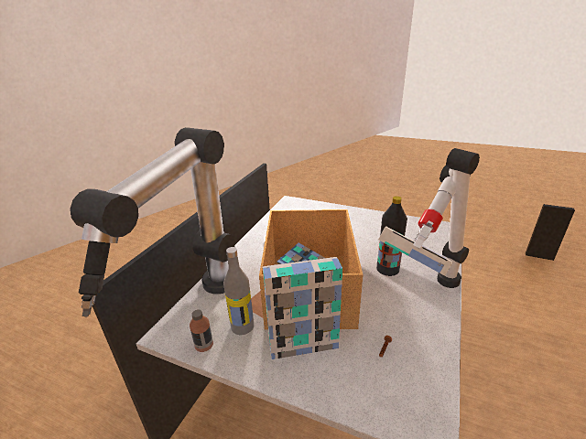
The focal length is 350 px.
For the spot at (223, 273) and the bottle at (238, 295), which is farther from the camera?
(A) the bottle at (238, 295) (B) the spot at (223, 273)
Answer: B
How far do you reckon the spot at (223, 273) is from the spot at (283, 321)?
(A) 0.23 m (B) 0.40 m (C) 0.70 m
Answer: B
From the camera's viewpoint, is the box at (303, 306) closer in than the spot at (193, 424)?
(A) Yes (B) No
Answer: A
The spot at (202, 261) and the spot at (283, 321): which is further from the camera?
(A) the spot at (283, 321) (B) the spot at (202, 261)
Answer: B
